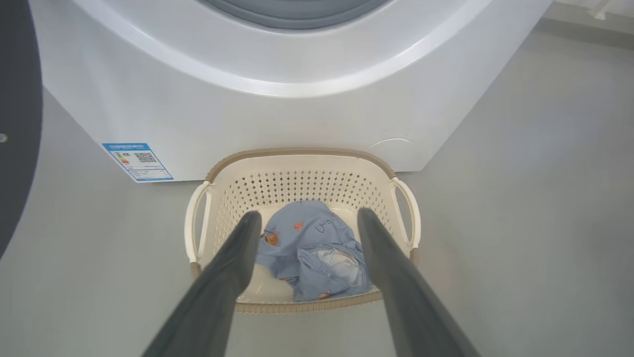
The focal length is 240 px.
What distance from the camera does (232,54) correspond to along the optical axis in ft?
0.891

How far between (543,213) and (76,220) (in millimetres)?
928

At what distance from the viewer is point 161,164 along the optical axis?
0.387 metres

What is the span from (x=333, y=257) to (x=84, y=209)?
0.437 meters

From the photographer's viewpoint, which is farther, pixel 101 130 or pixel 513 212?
pixel 513 212

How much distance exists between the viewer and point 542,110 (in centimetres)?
73.3

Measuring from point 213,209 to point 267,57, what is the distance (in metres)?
0.210

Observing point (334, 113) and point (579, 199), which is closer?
point (334, 113)

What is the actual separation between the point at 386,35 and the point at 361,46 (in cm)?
3.1

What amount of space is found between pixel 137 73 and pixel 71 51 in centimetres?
6.1

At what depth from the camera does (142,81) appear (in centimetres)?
26.6

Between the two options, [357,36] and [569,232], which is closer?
[357,36]

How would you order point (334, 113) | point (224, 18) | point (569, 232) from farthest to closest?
point (569, 232), point (334, 113), point (224, 18)

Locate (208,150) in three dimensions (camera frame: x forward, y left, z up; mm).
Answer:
(376, 169, 33)

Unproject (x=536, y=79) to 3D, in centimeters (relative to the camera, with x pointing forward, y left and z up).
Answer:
(83.3, -79.1, 33.3)

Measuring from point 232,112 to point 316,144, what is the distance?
0.458 ft

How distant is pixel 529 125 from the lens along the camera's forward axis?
0.684 metres

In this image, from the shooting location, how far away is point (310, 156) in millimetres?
379

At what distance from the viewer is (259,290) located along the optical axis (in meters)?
0.366

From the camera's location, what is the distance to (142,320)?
0.340 m

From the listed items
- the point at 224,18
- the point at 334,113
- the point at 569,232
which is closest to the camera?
the point at 224,18

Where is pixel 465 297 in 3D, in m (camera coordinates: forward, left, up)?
(0.406, -0.255, -0.215)

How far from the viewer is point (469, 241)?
0.464 meters
